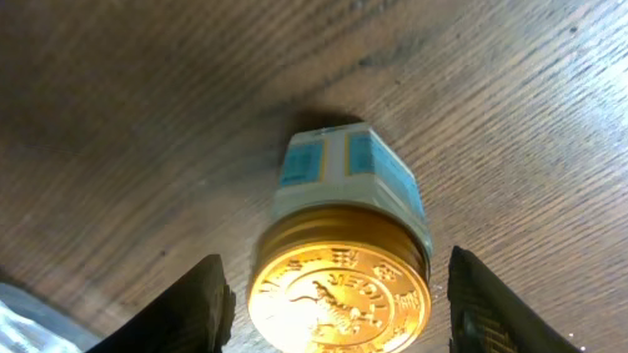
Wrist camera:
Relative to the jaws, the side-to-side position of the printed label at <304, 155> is 5 mm to the left.
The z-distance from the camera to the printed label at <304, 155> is 114 mm.
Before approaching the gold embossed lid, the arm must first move 5 mm to the right and 0 mm down.
